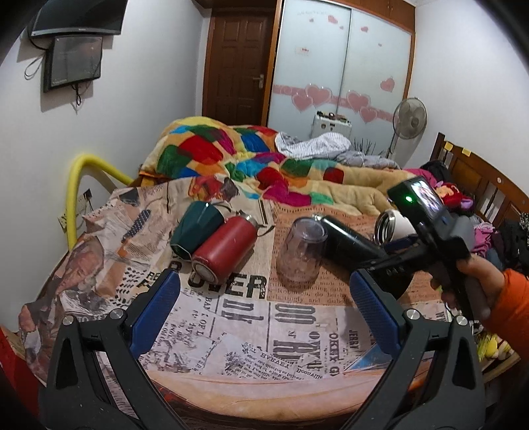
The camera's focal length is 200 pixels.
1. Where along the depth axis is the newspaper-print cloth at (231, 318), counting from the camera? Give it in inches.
9.7
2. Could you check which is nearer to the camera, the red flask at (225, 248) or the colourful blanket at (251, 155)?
red flask
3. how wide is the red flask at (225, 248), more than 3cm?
Yes.
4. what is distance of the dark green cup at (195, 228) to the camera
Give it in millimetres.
298
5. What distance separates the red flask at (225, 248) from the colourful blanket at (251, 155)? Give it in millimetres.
692
